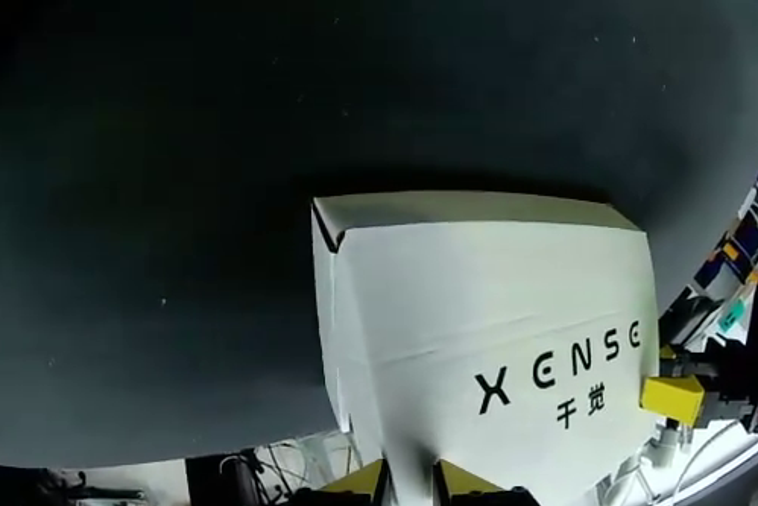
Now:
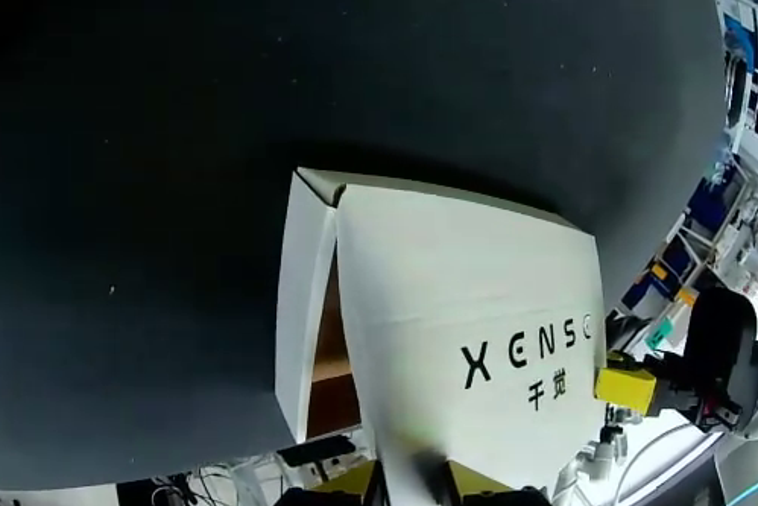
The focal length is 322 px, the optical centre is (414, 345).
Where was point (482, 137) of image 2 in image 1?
[513, 132]
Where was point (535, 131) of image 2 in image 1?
[574, 119]
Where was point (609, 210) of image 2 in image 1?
[669, 194]
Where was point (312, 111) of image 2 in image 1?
[320, 135]
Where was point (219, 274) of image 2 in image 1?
[260, 290]
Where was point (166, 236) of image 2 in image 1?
[204, 264]
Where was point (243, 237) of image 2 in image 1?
[277, 258]
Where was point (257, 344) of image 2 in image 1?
[305, 345]
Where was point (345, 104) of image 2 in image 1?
[354, 121]
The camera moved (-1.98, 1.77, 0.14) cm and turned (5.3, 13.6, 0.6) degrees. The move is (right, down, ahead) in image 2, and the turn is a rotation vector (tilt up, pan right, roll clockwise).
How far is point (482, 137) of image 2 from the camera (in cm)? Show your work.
In image 1: (513, 132)
Lens distortion: too large to triangulate
Depth by eye ≈ 13.5 cm
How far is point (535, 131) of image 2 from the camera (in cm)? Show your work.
In image 1: (574, 119)
Lens distortion: too large to triangulate
Depth by eye ≈ 14.6 cm
